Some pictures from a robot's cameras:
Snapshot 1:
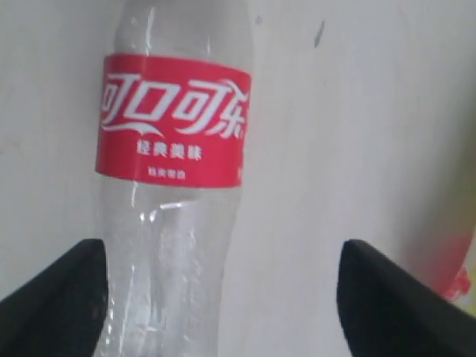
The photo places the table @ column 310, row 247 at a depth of 23.8 centimetres.
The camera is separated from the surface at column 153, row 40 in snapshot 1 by 21.2 centimetres.
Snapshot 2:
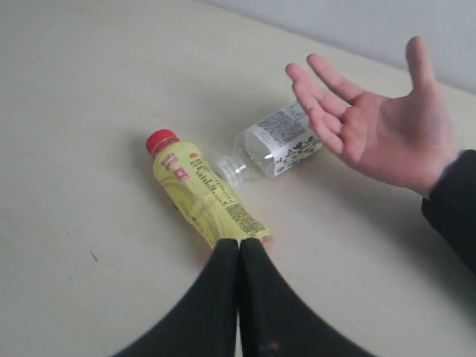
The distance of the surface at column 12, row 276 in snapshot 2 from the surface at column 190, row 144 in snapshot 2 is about 24.5 centimetres.
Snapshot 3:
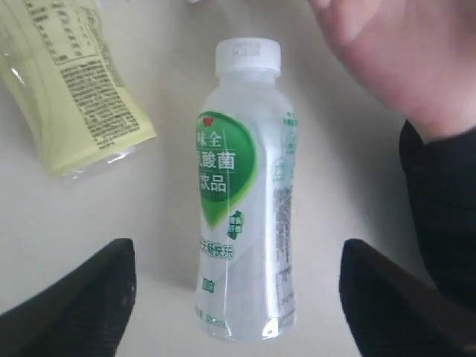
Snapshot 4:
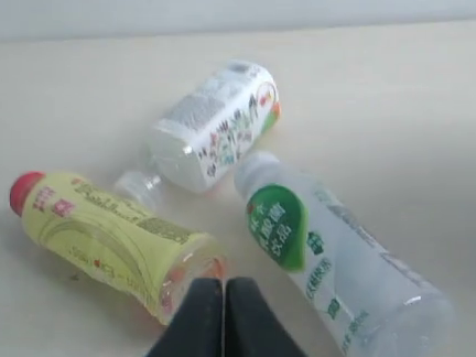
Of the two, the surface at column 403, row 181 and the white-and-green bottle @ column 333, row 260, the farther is the surface at column 403, row 181.
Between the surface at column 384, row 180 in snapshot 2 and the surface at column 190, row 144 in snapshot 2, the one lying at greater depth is the surface at column 190, row 144 in snapshot 2.
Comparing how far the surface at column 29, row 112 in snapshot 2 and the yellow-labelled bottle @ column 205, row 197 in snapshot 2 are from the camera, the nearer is the yellow-labelled bottle @ column 205, row 197 in snapshot 2.
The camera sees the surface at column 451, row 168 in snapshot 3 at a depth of 20.5 centimetres.
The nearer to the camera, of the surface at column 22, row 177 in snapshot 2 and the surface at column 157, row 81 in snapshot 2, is the surface at column 22, row 177 in snapshot 2.
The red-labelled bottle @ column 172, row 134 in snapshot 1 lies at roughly 15.1 centimetres from the camera.
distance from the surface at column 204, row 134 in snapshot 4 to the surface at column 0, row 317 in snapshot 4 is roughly 20.9 centimetres
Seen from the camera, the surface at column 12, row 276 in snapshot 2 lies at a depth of 40.9 centimetres.
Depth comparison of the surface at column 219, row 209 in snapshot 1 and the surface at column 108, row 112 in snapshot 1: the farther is the surface at column 219, row 209 in snapshot 1.
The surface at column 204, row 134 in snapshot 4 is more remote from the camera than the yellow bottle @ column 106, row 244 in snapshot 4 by 6.9 centimetres.
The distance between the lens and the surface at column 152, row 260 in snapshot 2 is 41.5 centimetres.
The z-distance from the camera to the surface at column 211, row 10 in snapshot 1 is 21.6 centimetres.
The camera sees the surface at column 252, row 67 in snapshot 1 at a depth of 22.2 centimetres.
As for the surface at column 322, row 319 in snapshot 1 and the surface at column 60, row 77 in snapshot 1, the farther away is the surface at column 322, row 319 in snapshot 1.
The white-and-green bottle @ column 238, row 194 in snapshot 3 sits 20.4 centimetres from the camera.
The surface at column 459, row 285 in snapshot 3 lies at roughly 24.4 centimetres from the camera.
